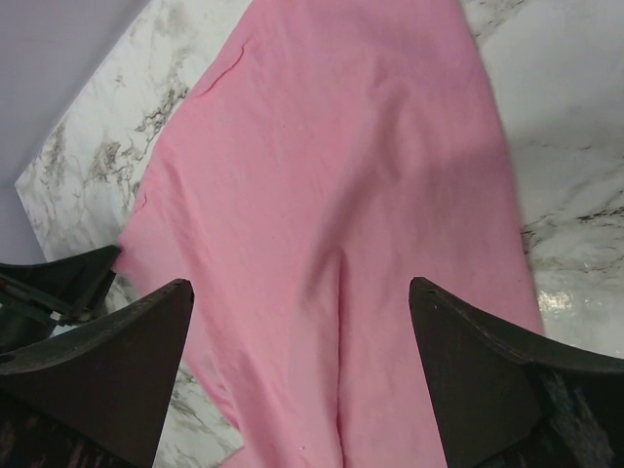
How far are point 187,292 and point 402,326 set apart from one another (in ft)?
0.489

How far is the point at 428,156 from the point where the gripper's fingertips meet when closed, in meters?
0.105

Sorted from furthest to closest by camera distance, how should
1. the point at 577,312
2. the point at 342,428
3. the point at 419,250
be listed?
the point at 342,428 → the point at 419,250 → the point at 577,312

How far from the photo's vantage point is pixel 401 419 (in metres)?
0.270

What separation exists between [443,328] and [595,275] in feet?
0.360

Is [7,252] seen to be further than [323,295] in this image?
Yes

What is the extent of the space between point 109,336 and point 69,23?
0.335m

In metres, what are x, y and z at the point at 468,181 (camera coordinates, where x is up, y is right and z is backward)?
(0.028, 0.078, -0.194)

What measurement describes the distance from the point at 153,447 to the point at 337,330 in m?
0.179

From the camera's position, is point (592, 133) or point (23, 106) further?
point (23, 106)

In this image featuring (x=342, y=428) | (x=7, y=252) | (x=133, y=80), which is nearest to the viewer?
(x=342, y=428)

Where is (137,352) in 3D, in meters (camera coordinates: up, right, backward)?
(-0.032, -0.048, -0.103)

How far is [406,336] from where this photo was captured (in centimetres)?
24.6

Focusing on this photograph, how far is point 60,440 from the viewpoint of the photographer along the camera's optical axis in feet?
0.237

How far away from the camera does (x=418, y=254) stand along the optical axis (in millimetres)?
223

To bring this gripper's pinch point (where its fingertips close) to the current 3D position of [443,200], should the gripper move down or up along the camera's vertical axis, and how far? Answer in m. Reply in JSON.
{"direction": "up", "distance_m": 0.039}

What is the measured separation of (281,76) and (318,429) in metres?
0.287

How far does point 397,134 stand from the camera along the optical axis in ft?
0.687

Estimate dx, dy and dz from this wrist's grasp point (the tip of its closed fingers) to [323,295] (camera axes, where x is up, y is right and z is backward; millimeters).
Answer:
(-24, 12, -131)

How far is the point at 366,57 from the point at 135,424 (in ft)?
0.646

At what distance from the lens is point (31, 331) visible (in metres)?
0.397

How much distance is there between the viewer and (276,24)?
0.236 m

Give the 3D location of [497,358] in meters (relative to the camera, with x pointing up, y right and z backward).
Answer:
(-0.025, 0.037, -0.077)

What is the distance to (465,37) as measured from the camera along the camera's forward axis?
0.175 meters

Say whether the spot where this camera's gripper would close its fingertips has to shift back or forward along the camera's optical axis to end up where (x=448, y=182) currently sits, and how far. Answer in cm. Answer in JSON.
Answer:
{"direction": "forward", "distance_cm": 5.1}

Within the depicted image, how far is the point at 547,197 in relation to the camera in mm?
174
